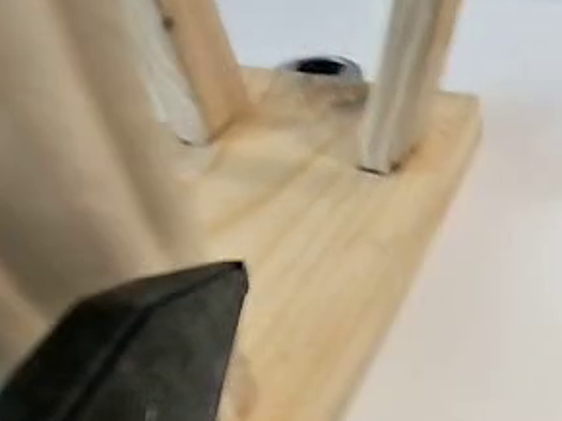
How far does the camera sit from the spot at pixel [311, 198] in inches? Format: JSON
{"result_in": 9.0}

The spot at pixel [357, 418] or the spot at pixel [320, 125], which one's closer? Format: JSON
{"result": "spot at pixel [357, 418]"}

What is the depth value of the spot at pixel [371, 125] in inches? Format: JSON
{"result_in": 8.9}

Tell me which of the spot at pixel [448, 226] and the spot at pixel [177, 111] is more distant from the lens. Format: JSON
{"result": "spot at pixel [177, 111]"}

